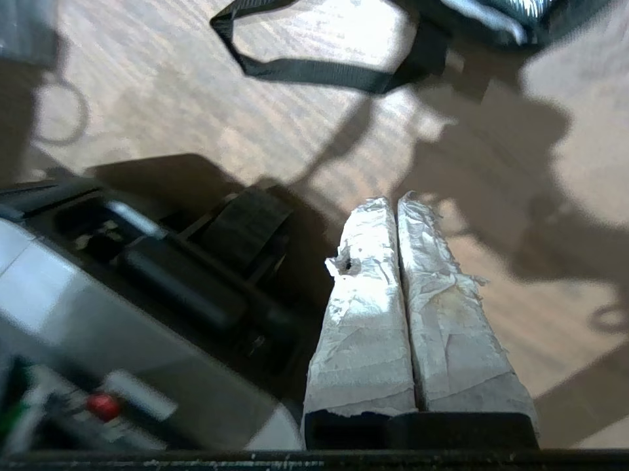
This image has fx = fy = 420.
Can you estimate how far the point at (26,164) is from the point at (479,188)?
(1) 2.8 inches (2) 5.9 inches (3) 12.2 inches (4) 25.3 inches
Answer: (4) 25.3 inches
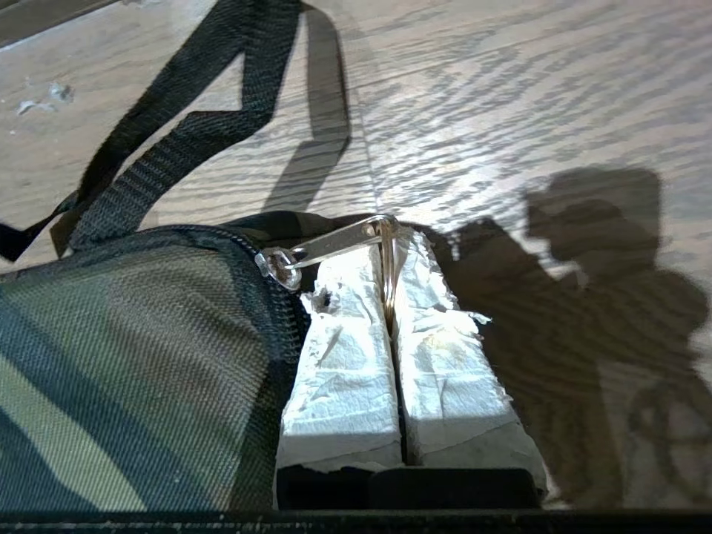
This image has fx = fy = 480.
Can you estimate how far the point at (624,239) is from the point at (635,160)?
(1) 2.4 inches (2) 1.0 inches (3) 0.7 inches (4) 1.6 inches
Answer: (4) 1.6 inches
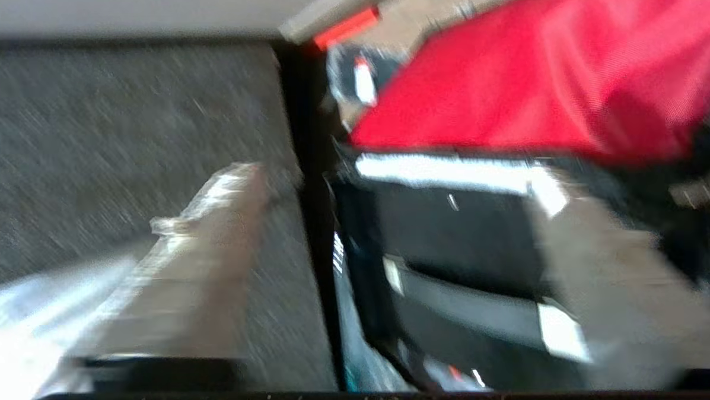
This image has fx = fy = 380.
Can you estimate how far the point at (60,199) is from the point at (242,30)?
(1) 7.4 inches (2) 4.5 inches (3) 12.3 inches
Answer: (3) 12.3 inches
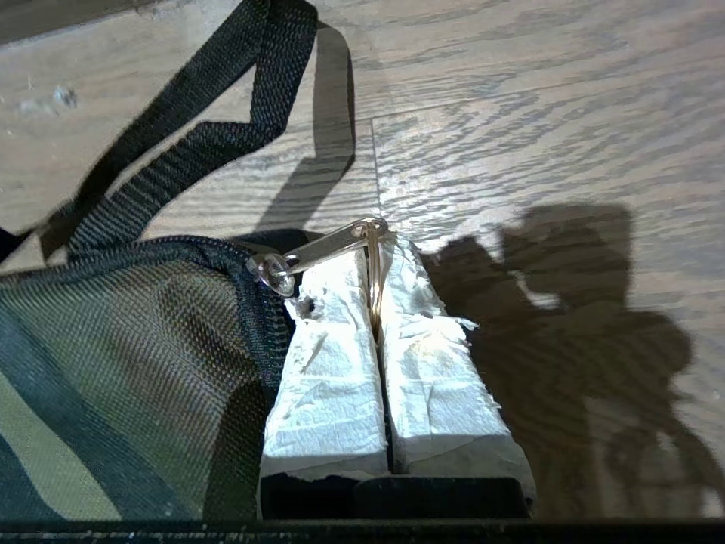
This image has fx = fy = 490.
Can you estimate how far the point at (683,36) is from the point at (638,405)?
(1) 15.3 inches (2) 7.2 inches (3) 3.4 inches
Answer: (2) 7.2 inches
